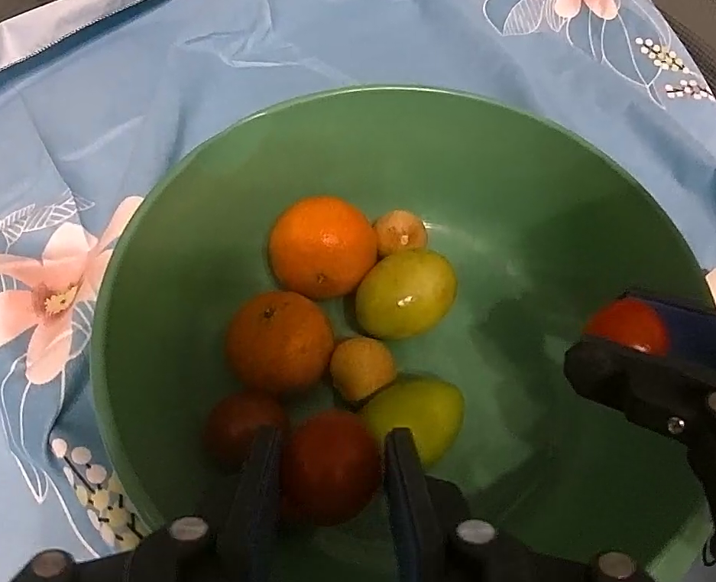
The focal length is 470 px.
Range to the spot at pixel (656, 188) in centimetres? A rough figure will do. Digits only.
30

What's the z-distance of the spot at pixel (116, 411) from the camera in centimetres? A rough figure will do. Digits only.
11

How much distance separates the camera from the green bowl @ (529, 169) in centimetres? A rough figure will do. Digits only.
20

Which object, the spot at pixel (436, 57) or the red tomato @ (330, 467), has more distance to the camera?
spot at pixel (436, 57)

Distance of the spot at pixel (255, 98) from the lens in centimetres? A rough figure will do. Digits only.
30

Less than 10 cm between the lens and the spot at pixel (137, 571)? Write 1 for yes and 0 for no.
1

Which is at less depth: the spot at pixel (592, 138) or the spot at pixel (429, 136)?
spot at pixel (429, 136)

How far would I have to move to get from the red tomato @ (330, 467) to the green bowl @ (529, 169) in a straight line in centimetres? A rough figure will do. Digits only.
16

